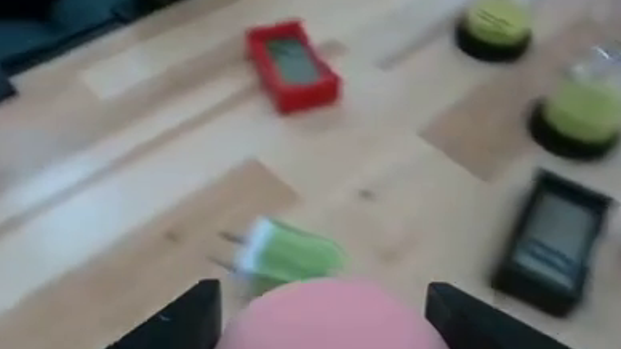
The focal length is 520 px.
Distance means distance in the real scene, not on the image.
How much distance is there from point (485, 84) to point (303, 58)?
10.6 centimetres

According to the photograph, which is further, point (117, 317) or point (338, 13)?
point (338, 13)

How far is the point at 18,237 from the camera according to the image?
0.741 feet

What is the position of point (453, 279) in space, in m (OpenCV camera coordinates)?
(0.061, 0.045, 0.224)

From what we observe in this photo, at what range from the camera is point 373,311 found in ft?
0.303

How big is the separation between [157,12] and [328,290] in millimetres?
299

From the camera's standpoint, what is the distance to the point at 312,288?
3.83 inches

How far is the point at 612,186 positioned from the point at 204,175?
200mm

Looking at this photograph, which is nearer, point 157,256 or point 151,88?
point 157,256

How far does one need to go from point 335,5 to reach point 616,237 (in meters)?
0.219

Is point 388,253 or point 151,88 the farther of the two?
point 151,88

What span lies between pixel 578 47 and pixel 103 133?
28.7cm

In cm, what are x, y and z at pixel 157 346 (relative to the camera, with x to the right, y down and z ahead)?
(-2.2, 2.5, 7.2)

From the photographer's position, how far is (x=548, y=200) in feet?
0.790

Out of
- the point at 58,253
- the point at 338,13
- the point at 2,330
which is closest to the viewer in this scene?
the point at 2,330

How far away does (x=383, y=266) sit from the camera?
227mm

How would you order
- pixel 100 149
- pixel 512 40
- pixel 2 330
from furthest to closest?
pixel 512 40 → pixel 100 149 → pixel 2 330

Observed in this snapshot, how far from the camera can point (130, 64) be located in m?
0.310

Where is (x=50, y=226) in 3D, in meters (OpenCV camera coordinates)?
(-0.120, 0.024, 0.231)

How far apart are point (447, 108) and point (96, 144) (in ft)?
0.620

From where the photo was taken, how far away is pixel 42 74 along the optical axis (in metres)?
0.301

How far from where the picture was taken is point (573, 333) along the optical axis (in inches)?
8.28

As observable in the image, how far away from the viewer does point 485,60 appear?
0.325 m
